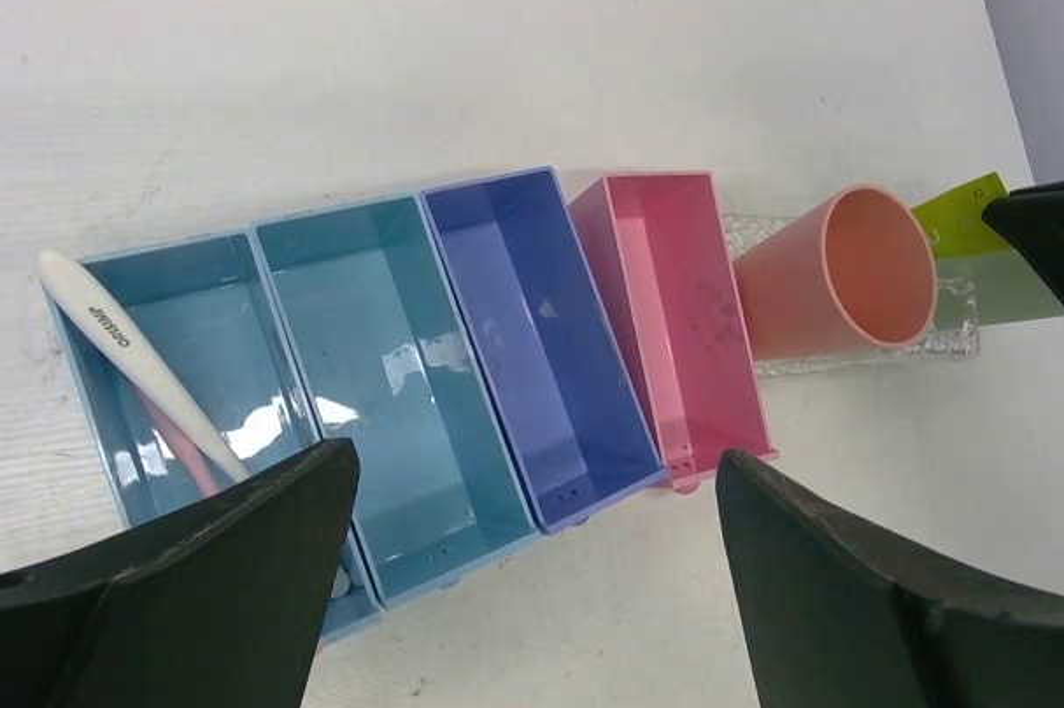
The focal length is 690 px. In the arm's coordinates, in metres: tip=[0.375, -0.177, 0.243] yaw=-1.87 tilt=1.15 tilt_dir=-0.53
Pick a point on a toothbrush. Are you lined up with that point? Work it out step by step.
Toothbrush: at (132, 347)
Spot straight below the gripper: (348, 496)
Error right in the picture ≈ -0.095 m
Error up in the picture ≈ 0.050 m
Picture right, in the arm's axes = (cos(yaw), sin(yaw)) = (cos(-1.87), sin(-1.87)) = (-0.295, -0.956)
Picture up, in the arm's axes = (-sin(yaw), cos(yaw)) = (0.956, -0.295)
Move = error right × picture right + error up × picture up = -0.095 × (-0.295, -0.956) + 0.050 × (0.956, -0.295) = (0.076, 0.076) m
Target = tip + move = (0.375, -0.177) + (0.076, 0.076) = (0.451, -0.101) m
Distance to move = √(0.076² + 0.076²) = 0.107 m
Lined up (within 0.02 m)? 0.107 ≥ 0.02, so no
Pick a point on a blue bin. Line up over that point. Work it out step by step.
Blue bin: at (228, 330)
Spot straight below the gripper: (348, 496)
Error right in the picture ≈ -0.063 m
Error up in the picture ≈ 0.077 m
Picture right, in the arm's axes = (cos(yaw), sin(yaw)) = (cos(-1.87), sin(-1.87)) = (-0.295, -0.956)
Picture up, in the arm's axes = (-sin(yaw), cos(yaw)) = (0.956, -0.295)
Move = error right × picture right + error up × picture up = -0.063 × (-0.295, -0.956) + 0.077 × (0.956, -0.295) = (0.092, 0.038) m
Target = tip + move = (0.375, -0.177) + (0.092, 0.038) = (0.467, -0.139) m
Distance to move = √(0.092² + 0.038²) = 0.100 m
Lined up already (within 0.02 m)? 0.100 ≥ 0.02, so no
